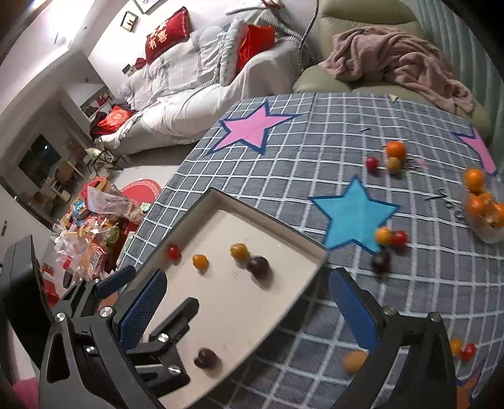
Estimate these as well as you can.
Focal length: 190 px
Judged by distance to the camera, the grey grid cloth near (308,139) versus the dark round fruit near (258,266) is farther.
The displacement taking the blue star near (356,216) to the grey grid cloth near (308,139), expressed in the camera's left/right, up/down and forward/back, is 1.0 inches left, 5.8 inches up and 4.4 inches forward.
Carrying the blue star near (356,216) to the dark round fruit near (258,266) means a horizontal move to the left in the frame.
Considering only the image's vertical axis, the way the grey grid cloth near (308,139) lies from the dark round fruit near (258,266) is up.
